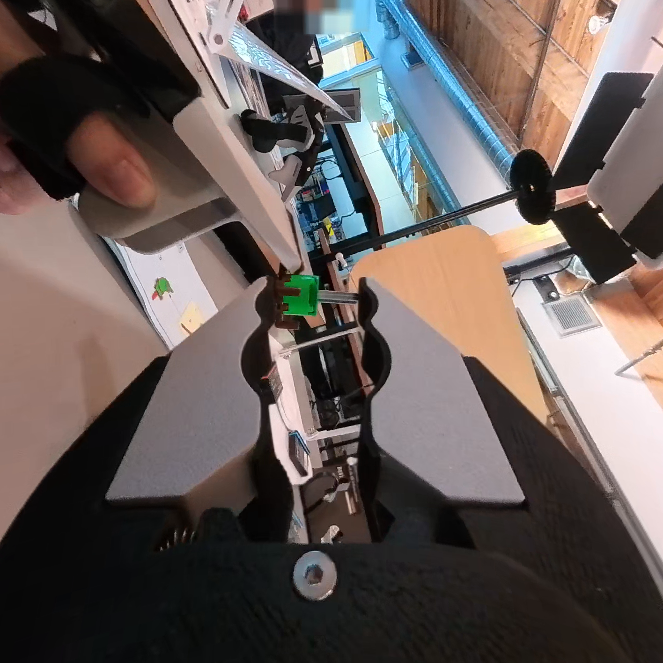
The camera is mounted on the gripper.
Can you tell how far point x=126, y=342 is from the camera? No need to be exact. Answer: I'd estimate 25 centimeters.
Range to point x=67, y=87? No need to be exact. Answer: Estimated at 11 centimeters.
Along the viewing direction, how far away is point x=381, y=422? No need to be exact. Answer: Close to 8 centimeters.
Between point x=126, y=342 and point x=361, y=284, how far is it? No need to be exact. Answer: It comes to 20 centimeters.
